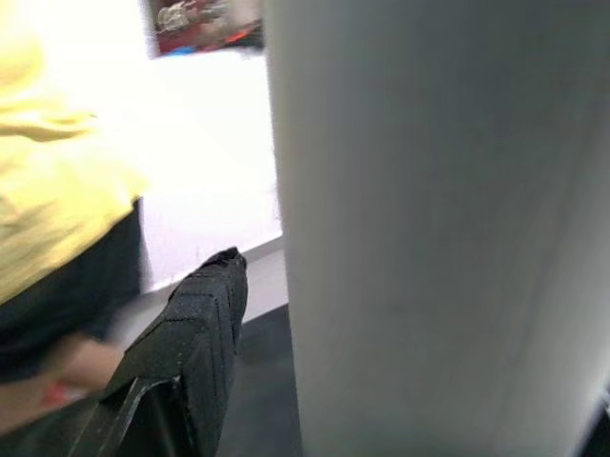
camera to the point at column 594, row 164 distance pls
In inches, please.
1.6 inches
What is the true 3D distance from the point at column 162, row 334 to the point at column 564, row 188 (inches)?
2.6 inches
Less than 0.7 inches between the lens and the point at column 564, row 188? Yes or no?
no
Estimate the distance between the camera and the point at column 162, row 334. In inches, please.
2.8 inches
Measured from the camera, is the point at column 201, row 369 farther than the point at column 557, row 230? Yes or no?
yes
